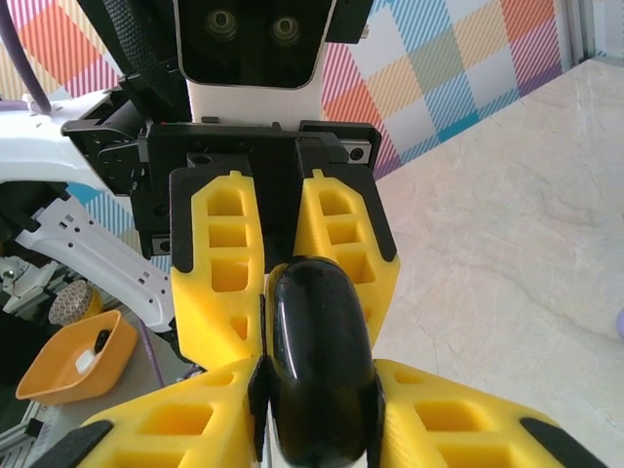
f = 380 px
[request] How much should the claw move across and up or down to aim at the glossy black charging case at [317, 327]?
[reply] Right: 0.0 in; up: 0.9 in
